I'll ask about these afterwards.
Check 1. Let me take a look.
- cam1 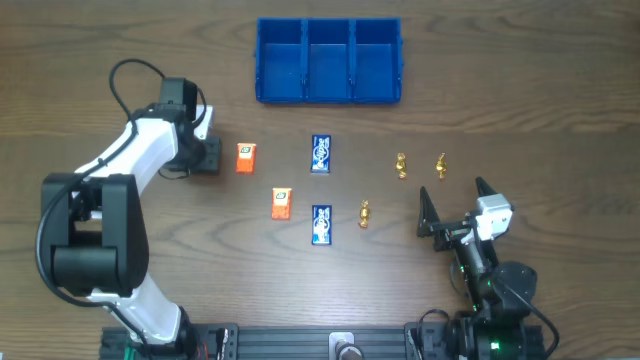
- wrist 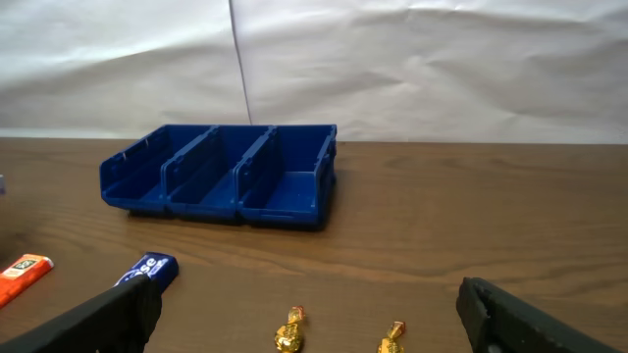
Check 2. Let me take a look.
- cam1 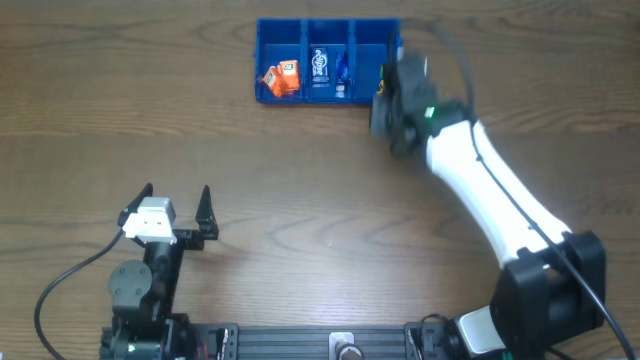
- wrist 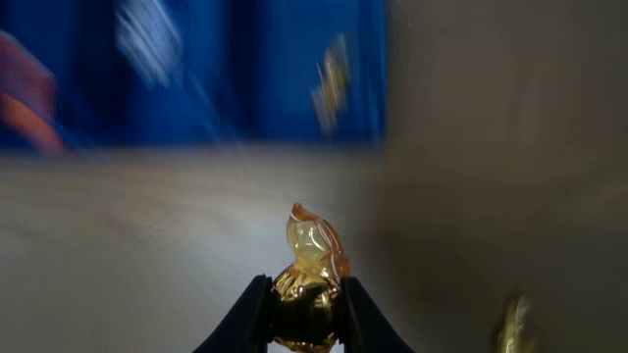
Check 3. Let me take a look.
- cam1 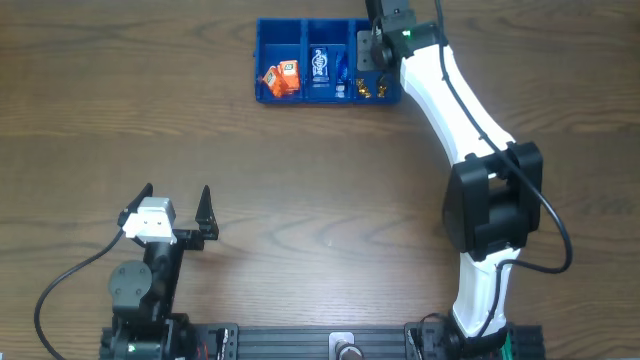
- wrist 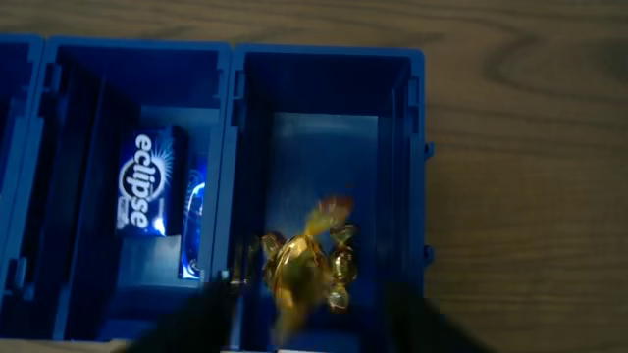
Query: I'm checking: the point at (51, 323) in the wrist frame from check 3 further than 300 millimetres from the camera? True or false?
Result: false
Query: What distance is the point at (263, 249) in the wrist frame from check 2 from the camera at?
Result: 252 millimetres
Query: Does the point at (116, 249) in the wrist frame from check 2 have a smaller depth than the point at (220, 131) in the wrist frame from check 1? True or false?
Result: true
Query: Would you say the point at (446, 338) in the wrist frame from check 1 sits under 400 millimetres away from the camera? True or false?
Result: true
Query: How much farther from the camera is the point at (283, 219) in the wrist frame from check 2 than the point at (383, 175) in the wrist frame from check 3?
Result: 38 millimetres
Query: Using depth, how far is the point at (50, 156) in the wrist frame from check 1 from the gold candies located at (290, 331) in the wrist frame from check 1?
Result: 695 millimetres
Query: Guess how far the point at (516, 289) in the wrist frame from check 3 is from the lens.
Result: 226 millimetres
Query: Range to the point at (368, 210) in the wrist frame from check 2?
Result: 249 millimetres
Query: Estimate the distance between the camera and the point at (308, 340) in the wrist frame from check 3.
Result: 193 millimetres
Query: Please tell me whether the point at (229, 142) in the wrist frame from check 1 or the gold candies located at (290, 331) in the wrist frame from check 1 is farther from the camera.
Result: the point at (229, 142) in the wrist frame from check 1
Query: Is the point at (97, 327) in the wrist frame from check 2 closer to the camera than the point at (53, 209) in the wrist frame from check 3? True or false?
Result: false
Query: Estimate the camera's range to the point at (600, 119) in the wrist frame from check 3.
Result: 245 millimetres
